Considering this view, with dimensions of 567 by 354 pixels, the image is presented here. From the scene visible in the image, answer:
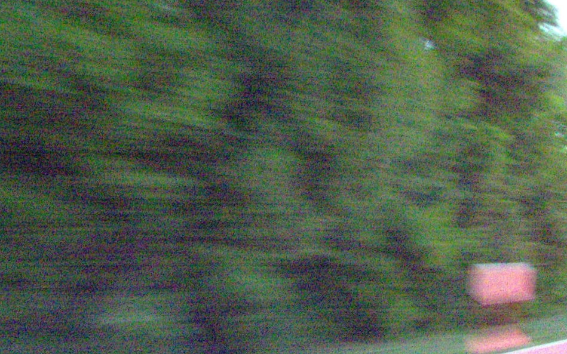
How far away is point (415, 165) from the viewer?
12306 mm

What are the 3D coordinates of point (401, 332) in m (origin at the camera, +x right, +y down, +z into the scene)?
(2.19, 2.75, 10.67)

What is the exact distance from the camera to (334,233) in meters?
9.56

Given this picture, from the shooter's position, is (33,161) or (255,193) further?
(33,161)

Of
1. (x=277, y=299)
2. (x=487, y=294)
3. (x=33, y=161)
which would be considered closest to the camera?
(x=277, y=299)

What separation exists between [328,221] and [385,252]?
5.96ft

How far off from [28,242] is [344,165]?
14.3 feet

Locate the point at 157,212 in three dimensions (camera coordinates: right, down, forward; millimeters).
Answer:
(-1692, 465, 8083)

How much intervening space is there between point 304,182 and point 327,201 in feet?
1.50

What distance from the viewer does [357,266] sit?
953cm

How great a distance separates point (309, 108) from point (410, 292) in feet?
11.7

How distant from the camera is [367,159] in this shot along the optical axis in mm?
8930

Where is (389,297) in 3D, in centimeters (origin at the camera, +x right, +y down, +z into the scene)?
(177, 192, 965)

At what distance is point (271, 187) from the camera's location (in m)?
8.14

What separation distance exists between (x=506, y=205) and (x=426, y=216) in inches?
209

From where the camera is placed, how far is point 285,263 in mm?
9257

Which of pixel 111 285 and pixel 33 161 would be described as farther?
pixel 33 161

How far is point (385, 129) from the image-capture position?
927 centimetres

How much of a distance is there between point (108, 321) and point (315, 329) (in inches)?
142

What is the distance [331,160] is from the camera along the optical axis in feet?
30.2

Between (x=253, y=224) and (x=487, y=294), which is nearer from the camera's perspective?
(x=253, y=224)

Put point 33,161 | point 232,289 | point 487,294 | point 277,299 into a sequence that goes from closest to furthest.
point 232,289, point 277,299, point 33,161, point 487,294

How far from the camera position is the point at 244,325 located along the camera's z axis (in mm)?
7590
